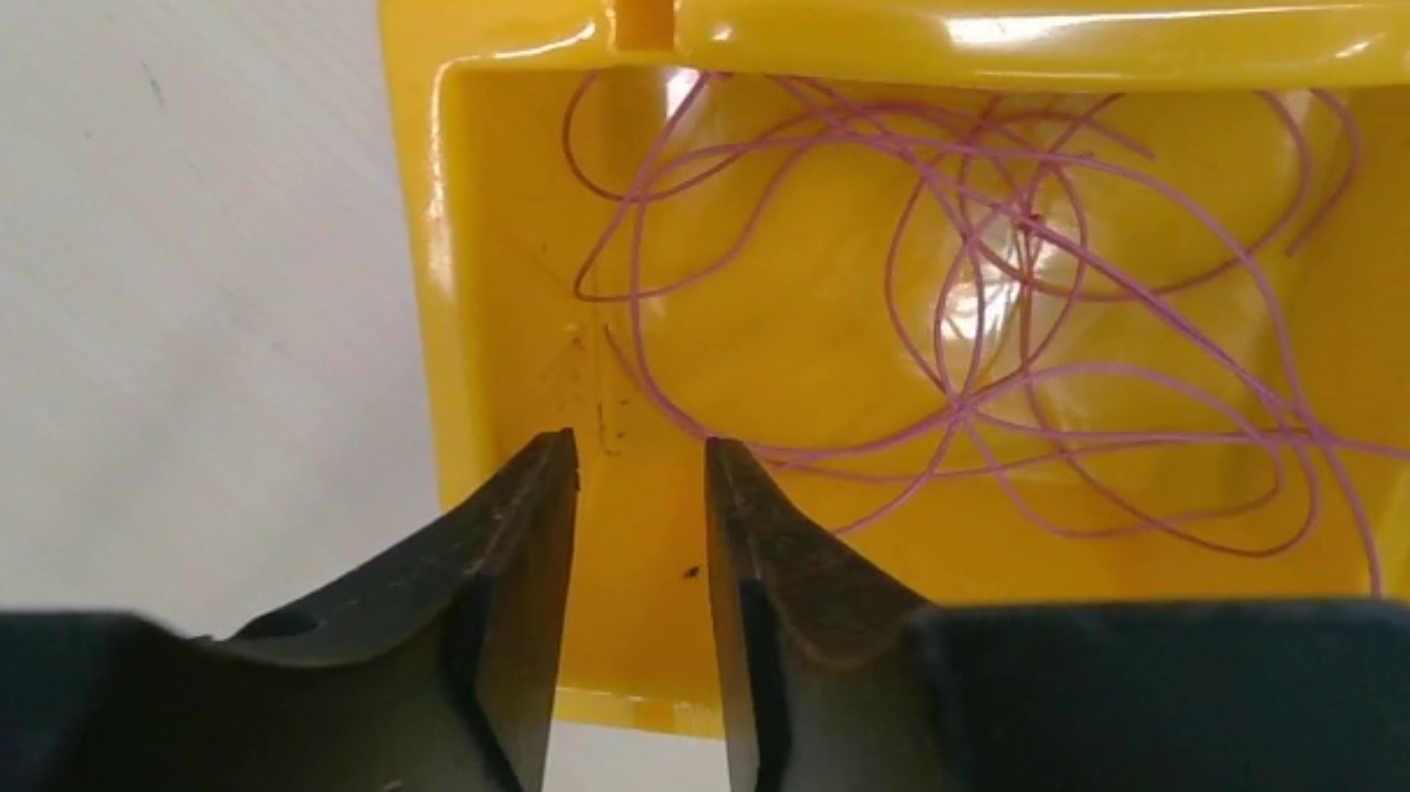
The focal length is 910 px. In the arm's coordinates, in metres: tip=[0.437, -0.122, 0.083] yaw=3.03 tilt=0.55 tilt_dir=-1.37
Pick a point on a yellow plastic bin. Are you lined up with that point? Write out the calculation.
Yellow plastic bin: pixel (488, 61)
Where the gripper would land: (698, 327)
Offset right in the picture ≈ -0.014 m
Offset up in the picture ≈ 0.063 m
Picture right, in the arm's axes = (cos(yaw), sin(yaw)) = (cos(3.03), sin(3.03)) = (-0.994, 0.111)
Picture up, in the arm's axes = (-sin(yaw), cos(yaw)) = (-0.111, -0.994)
Move = offset right × picture right + offset up × picture up = -0.014 × (-0.994, 0.111) + 0.063 × (-0.111, -0.994) = (0.007, -0.064) m
Goal = tip + move = (0.437, -0.122) + (0.007, -0.064) = (0.444, -0.186) m
Distance to move = √(0.007² + (-0.064)²) = 0.064 m
Lined up (within 0.02 m)? 0.064 ≥ 0.02, so no
